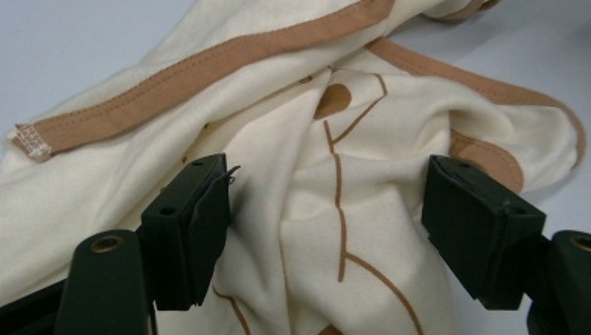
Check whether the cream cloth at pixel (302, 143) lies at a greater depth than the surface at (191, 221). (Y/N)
Y
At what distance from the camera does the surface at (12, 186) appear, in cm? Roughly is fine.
Somewhere near 10 centimeters.
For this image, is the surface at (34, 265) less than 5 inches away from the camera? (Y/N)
Y
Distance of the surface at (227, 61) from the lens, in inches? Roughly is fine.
Depth: 4 inches.
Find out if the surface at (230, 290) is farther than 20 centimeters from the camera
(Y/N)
N
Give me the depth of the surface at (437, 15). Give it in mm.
The surface at (437, 15) sits about 164 millimeters away.
